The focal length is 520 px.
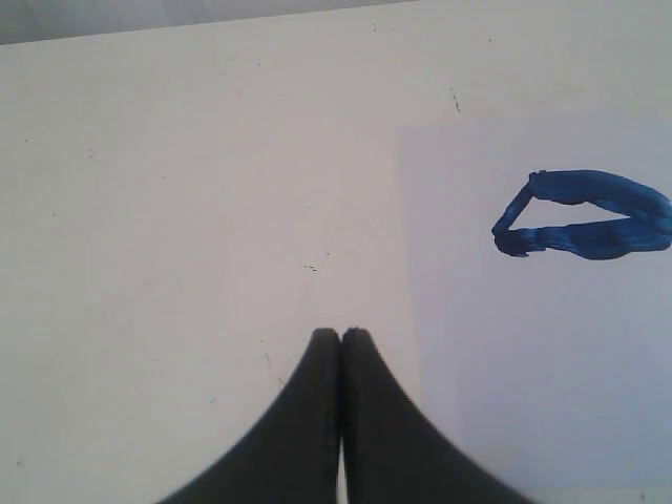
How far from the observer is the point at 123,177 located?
43.5 centimetres

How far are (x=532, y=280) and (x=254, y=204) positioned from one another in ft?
0.663

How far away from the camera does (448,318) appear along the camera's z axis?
293 millimetres

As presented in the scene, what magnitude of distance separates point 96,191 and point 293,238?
18.2 centimetres

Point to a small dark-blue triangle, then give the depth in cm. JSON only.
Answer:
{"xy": [588, 215], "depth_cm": 34.6}

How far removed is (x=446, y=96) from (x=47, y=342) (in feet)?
1.240

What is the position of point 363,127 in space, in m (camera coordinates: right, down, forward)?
(0.026, -0.090, 0.458)

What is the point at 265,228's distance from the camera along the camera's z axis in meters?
0.368

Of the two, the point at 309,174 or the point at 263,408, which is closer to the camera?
the point at 263,408

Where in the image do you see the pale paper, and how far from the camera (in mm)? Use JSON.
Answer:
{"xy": [546, 368], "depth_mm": 264}

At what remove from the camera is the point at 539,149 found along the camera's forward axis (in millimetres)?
407

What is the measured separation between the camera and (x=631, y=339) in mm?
272

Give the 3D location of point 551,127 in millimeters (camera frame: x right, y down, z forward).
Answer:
(179, -83, 429)

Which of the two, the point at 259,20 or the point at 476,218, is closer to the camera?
the point at 476,218

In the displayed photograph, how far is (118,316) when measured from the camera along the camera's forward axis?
12.52 inches

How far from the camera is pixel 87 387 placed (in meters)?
0.281

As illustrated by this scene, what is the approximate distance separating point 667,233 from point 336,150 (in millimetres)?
243

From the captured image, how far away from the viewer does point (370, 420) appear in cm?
7.9

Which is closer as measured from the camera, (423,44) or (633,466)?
(633,466)
